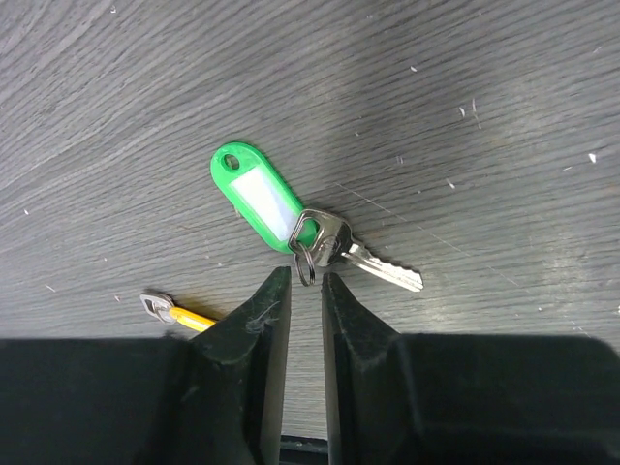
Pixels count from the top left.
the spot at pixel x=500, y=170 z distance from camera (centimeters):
10
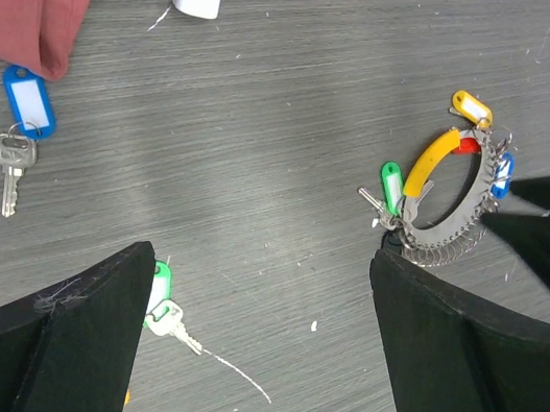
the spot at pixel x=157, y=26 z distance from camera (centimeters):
28
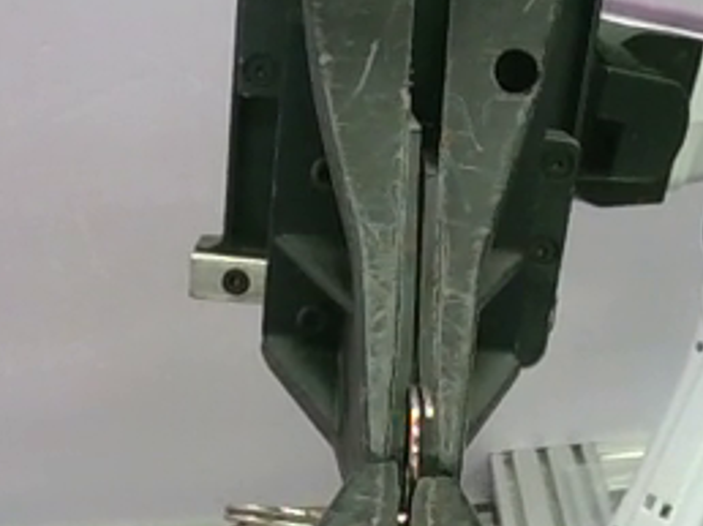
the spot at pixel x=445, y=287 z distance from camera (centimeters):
17
